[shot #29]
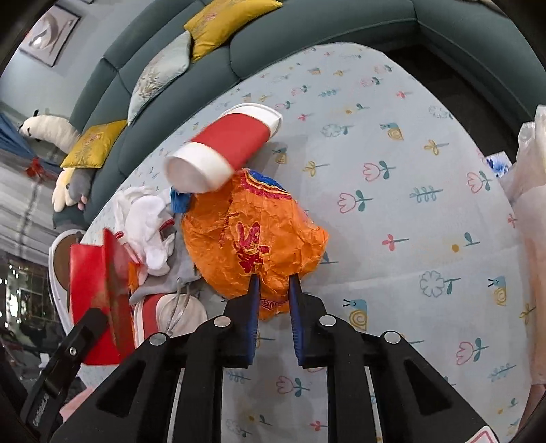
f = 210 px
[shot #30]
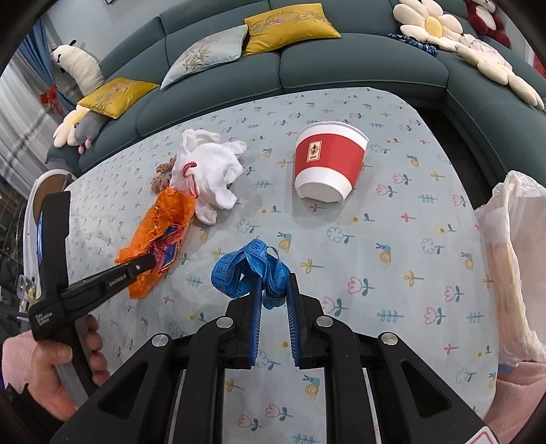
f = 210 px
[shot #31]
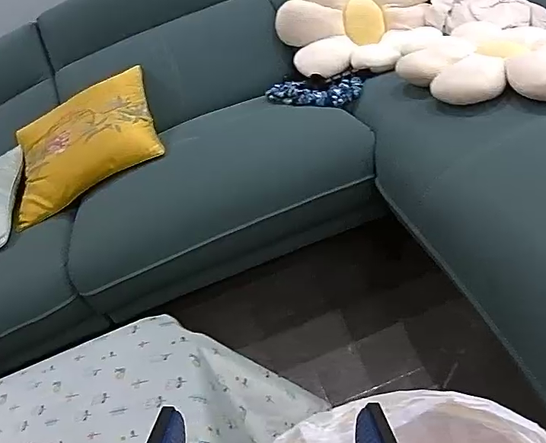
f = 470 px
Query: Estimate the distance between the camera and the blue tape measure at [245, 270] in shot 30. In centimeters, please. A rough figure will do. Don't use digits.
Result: Twelve centimetres.
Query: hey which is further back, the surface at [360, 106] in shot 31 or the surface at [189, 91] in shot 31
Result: The surface at [189, 91] in shot 31.
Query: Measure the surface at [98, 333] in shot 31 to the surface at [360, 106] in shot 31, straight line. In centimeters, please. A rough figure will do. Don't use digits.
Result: Eighty-one centimetres.
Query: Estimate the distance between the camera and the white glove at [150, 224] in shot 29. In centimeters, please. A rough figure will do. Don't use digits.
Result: Twenty centimetres.
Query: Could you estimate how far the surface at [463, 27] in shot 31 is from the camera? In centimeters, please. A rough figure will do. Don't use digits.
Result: One hundred fifteen centimetres.
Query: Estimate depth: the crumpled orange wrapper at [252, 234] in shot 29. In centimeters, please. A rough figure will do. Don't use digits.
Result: Twelve centimetres.
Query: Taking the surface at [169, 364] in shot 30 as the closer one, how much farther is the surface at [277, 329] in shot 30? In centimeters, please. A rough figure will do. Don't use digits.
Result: Eleven centimetres.
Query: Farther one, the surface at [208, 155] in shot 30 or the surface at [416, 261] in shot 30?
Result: The surface at [208, 155] in shot 30.
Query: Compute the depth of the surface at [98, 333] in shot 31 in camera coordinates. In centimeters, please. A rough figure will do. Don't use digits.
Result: One hundred one centimetres.
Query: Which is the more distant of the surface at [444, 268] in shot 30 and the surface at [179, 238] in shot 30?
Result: The surface at [179, 238] in shot 30.
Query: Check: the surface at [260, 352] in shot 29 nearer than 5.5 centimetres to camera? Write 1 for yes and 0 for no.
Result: 0
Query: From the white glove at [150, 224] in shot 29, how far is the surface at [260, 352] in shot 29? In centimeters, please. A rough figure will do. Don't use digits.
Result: Seventeen centimetres.
